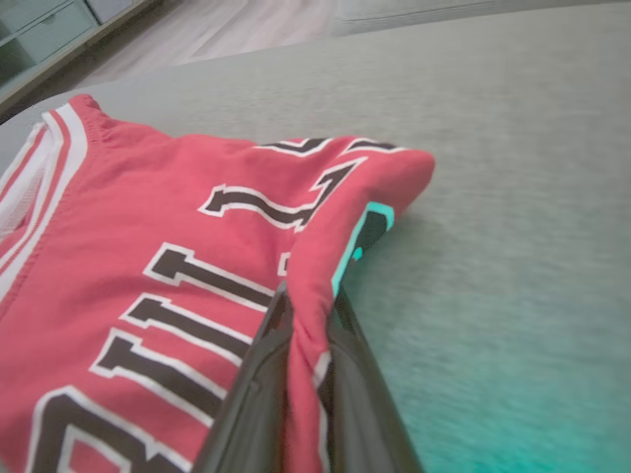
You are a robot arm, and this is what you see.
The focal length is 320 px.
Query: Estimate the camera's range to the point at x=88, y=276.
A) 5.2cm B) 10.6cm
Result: B)
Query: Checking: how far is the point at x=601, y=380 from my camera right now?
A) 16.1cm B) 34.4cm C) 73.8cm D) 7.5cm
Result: D)
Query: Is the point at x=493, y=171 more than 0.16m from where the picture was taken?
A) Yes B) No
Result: B)
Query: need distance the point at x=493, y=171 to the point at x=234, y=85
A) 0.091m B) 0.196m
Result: B)
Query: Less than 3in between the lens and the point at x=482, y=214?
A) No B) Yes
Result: A)
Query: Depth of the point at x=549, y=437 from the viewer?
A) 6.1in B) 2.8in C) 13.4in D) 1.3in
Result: B)
